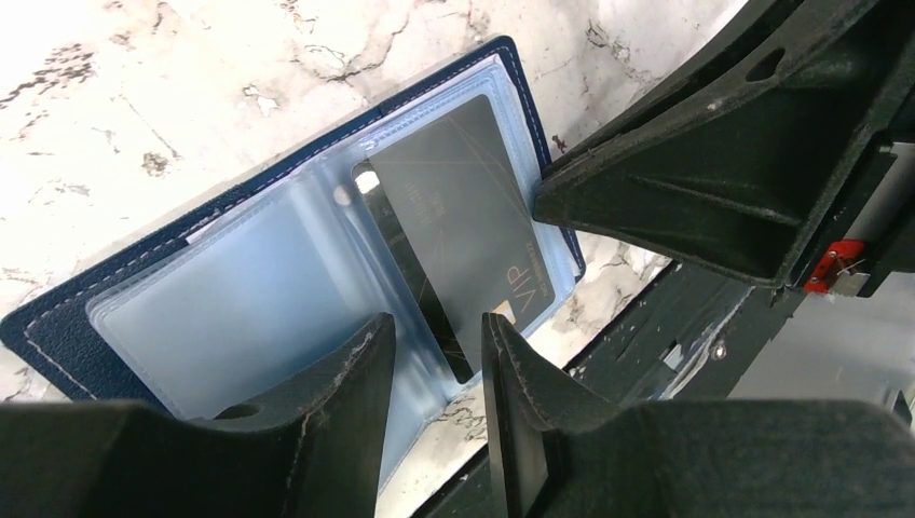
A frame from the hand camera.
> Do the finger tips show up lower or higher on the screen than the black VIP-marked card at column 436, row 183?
In the photo, the finger tips appear lower than the black VIP-marked card at column 436, row 183.
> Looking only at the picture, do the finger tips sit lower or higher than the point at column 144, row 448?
In the picture, the finger tips appear higher than the point at column 144, row 448.
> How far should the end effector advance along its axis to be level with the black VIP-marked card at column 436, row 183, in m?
The black VIP-marked card is 0.037 meters ahead.
